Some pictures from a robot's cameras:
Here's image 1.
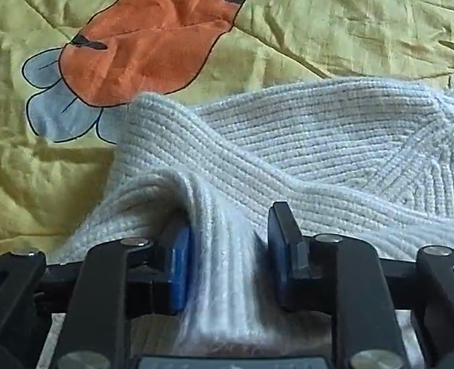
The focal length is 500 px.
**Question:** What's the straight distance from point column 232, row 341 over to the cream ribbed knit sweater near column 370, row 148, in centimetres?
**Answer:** 14.7

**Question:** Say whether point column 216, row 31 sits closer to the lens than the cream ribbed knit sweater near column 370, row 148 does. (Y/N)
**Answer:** N

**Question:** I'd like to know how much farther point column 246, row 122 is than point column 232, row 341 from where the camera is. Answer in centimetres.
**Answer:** 13.3

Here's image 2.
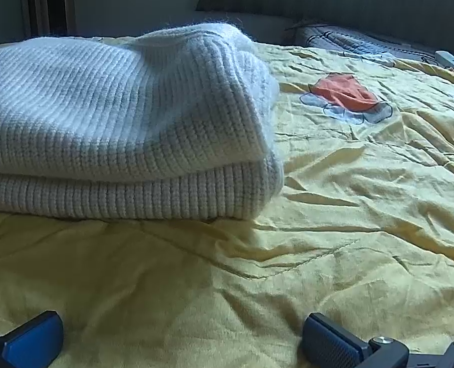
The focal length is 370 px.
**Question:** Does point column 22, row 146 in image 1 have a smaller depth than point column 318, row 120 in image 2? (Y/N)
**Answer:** Y

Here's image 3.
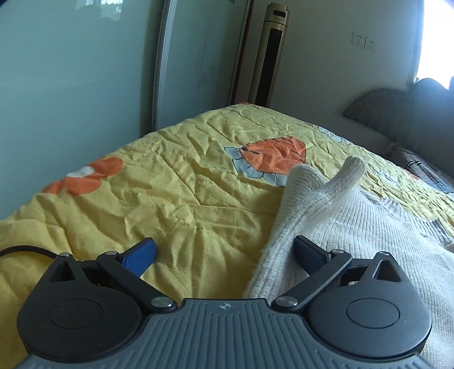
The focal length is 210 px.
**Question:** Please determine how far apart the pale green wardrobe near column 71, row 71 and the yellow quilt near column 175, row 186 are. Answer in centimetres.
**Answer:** 47.8

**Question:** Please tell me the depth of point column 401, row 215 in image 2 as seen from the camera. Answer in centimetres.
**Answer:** 22.1

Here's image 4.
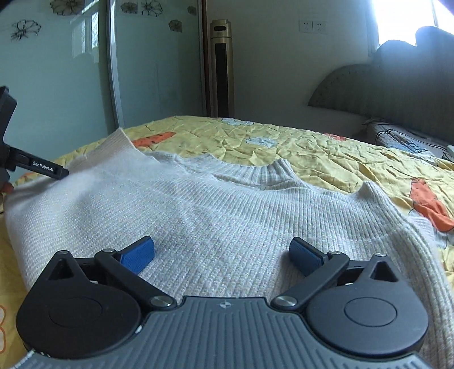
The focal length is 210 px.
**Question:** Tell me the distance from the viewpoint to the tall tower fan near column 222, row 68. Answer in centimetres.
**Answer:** 112.1

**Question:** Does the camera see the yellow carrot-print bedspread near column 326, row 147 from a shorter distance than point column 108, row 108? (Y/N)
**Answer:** Y

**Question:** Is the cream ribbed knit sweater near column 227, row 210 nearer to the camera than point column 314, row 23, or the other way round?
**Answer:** cream ribbed knit sweater near column 227, row 210

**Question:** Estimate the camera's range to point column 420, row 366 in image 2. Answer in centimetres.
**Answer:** 8.1

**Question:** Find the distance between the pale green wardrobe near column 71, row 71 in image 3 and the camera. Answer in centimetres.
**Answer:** 36.8

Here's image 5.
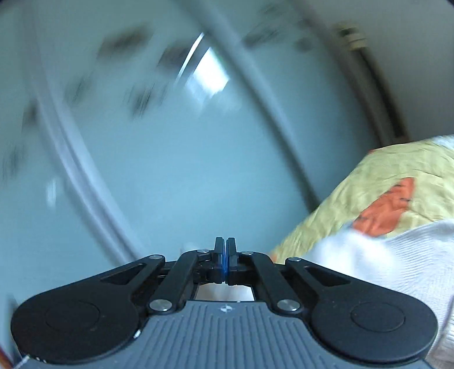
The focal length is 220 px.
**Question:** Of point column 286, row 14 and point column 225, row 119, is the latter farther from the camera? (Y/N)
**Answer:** N

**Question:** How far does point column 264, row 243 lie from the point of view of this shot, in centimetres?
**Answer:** 79.6

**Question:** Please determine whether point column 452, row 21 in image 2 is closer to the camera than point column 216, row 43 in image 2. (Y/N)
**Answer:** N

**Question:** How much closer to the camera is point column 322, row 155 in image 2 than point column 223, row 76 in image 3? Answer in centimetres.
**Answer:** 87.2

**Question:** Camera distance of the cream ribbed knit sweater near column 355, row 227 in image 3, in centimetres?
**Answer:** 17.1

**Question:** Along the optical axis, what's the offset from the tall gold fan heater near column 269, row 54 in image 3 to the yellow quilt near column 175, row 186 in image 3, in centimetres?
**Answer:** -76.1

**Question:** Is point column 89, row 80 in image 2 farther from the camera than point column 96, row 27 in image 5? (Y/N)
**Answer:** N

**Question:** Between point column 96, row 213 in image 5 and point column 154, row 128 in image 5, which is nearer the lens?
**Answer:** point column 96, row 213 in image 5

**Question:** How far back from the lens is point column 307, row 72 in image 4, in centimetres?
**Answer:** 108.7

